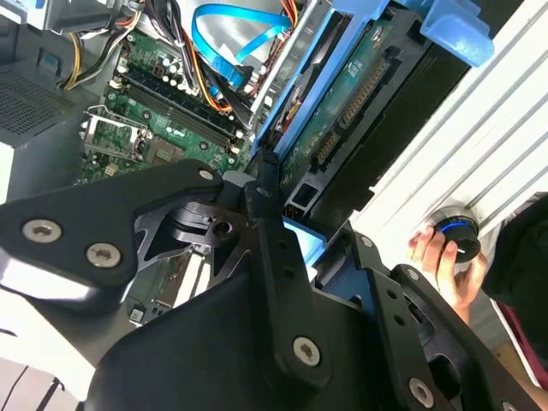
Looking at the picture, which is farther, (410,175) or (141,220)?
(410,175)

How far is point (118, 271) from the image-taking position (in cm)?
6.6

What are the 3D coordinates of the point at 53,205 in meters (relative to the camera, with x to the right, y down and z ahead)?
(-0.046, 0.000, 0.071)

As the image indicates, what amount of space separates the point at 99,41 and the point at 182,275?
0.30m

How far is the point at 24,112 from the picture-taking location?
315 mm

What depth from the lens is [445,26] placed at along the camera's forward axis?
9.1 cm

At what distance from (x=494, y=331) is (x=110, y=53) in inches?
89.12

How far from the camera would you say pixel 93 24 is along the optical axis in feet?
0.89

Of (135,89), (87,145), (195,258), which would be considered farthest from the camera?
(195,258)

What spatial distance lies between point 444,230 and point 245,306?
44.6 cm

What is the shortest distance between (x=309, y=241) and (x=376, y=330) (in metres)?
0.05

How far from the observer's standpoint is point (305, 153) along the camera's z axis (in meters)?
0.13

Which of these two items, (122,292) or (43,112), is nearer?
(122,292)

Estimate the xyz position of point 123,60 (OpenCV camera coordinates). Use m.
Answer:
(-0.163, -0.157, 0.369)

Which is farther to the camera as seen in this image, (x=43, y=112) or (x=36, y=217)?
(x=43, y=112)

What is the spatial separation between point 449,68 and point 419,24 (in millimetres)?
16

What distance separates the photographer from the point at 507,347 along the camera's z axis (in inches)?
74.94

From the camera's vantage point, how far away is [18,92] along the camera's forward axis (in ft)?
1.09

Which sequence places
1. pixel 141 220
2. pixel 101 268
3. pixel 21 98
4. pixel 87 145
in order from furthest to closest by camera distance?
pixel 87 145
pixel 21 98
pixel 141 220
pixel 101 268

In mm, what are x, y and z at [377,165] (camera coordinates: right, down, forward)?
(36, -13, 116)

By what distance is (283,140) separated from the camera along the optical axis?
5.92 inches

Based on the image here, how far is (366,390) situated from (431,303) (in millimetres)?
49

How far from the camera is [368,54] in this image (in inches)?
4.21
